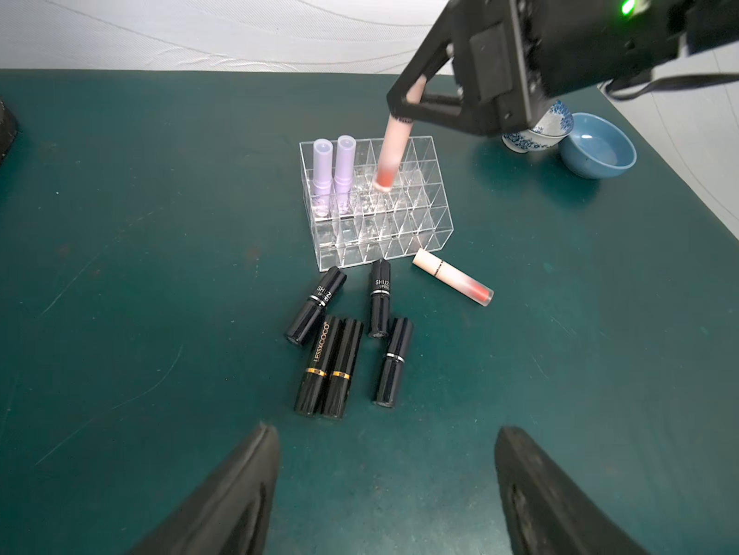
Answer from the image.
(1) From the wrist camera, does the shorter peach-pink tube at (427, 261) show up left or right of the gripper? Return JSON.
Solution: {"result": "right"}
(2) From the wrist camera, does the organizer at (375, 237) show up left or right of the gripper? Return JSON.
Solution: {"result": "left"}
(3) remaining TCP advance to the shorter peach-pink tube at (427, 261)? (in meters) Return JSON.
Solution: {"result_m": 0.24}
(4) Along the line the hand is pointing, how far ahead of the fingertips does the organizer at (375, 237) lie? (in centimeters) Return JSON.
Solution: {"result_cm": 25}
